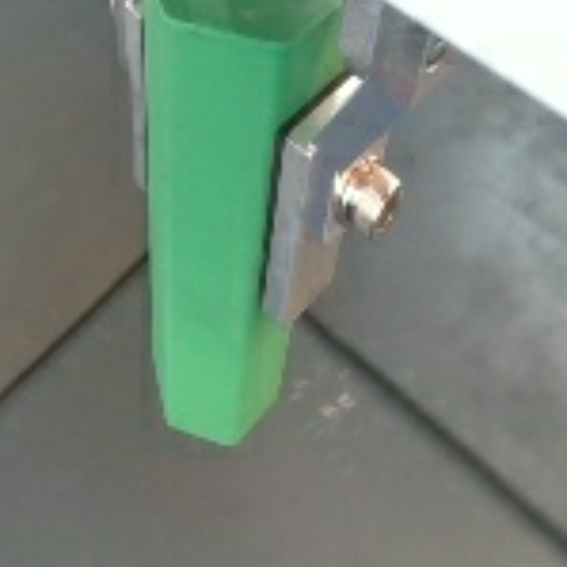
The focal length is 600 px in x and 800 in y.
The estimated depth of the spot at pixel 443,283 from the camera is 43.7 centimetres.
The spot at pixel 157,138 appears at a camera distance of 13.7 centimetres.
Measured from the camera, the closer of the spot at pixel 447,443 and the spot at pixel 161,28 is the spot at pixel 161,28.
